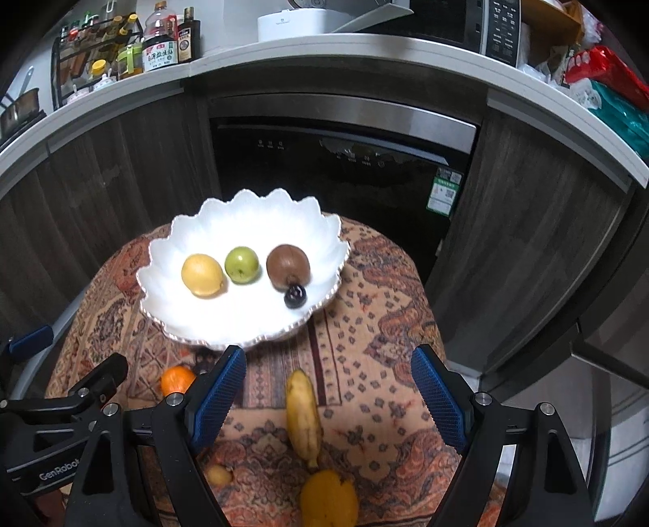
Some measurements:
Prompt: Can you tell me whether point [375, 292] or point [447, 344] is closer to the camera?
Response: It's point [375, 292].

Prompt: Which of point [223, 264] and point [301, 400] is at the front, depth-wise?
Response: Point [301, 400].

Prompt: Would you say point [409, 272] sits under 510 millimeters away from the camera? (Y/N)
Response: Y.

Prompt: Depth reading at point [157, 114] (mm)?
Response: 383 millimeters, roughly.

Prompt: I need to know: is point [121, 292] over 140 millimeters from the camera? (Y/N)
Response: Y.

